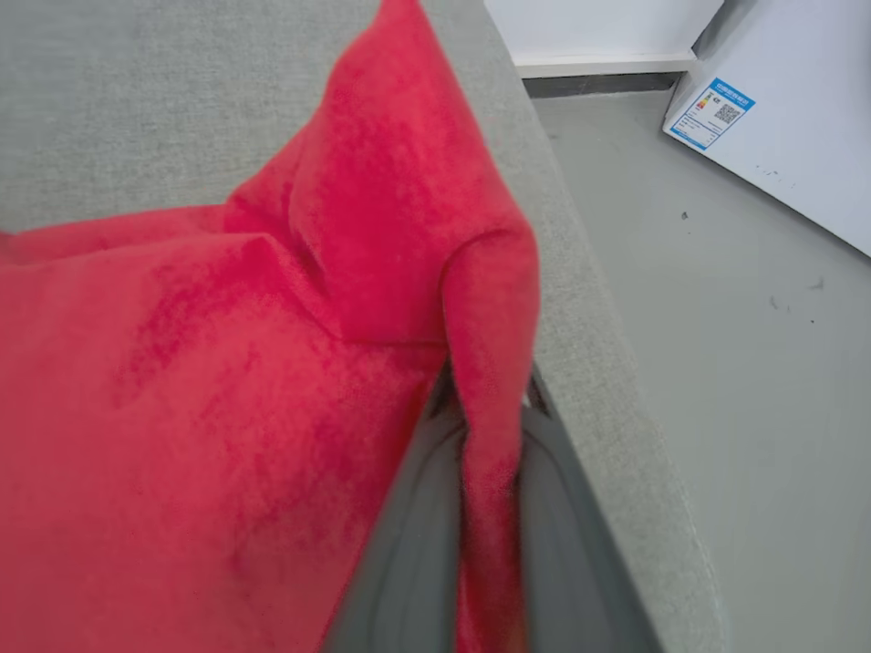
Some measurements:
Could you tell me the width of the label at x=720, y=106, in cm? Number only. 7.5
